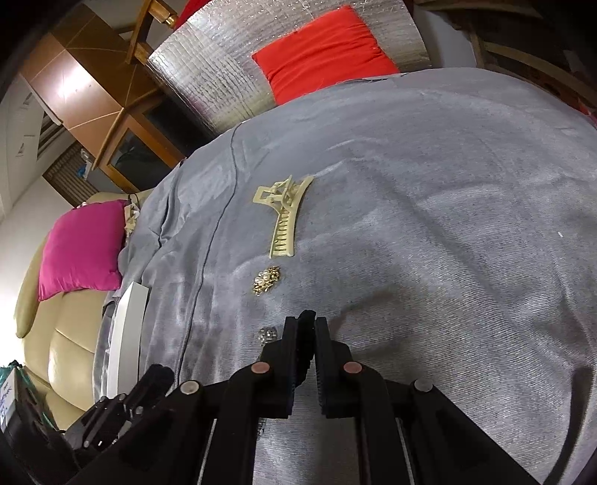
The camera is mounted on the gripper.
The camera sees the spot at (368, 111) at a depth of 0.34 m.
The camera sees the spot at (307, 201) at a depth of 0.28 m.
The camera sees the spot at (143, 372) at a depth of 0.29 m.
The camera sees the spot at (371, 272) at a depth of 0.18 m.
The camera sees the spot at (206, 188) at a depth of 0.52 m.
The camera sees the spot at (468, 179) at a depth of 0.17 m.
